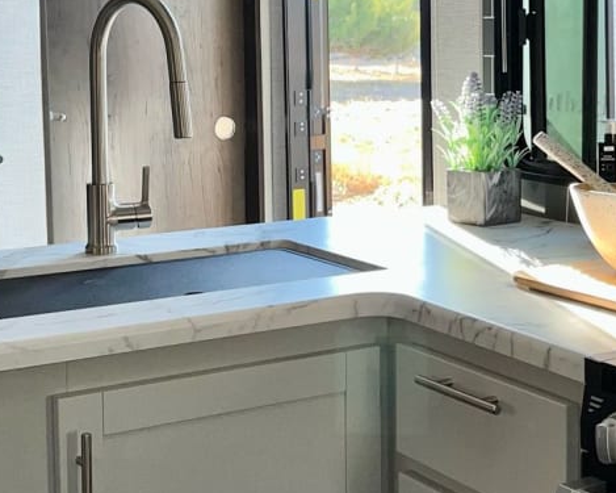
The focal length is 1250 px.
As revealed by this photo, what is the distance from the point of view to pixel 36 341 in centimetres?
175

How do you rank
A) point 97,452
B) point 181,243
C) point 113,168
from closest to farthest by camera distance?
1. point 97,452
2. point 181,243
3. point 113,168

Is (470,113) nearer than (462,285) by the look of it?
No

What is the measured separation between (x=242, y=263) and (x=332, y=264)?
0.17m

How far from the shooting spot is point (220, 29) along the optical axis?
4.15 m

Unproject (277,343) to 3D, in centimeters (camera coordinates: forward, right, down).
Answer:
(198, -5, 15)

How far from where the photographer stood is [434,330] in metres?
1.95

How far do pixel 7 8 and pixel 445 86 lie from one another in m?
1.50

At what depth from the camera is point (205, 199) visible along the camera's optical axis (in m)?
4.24

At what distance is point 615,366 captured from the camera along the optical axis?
1.58 meters

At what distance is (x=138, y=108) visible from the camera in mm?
4048

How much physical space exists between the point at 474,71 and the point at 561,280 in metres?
0.96

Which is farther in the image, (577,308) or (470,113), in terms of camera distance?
(470,113)

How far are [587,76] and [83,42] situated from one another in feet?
6.18

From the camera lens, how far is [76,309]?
6.60 ft

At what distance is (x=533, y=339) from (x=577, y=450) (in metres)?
0.16

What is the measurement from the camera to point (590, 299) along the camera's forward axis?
1892 millimetres

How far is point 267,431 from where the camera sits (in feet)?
6.54

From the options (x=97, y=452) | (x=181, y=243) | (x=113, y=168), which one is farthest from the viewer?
(x=113, y=168)

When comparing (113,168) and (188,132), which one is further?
(113,168)

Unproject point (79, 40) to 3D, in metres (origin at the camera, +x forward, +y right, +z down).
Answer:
(3.94, -0.72, -0.65)

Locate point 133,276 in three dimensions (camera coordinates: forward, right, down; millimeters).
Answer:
(2278, -313, 53)

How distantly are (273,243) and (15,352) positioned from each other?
0.83 meters
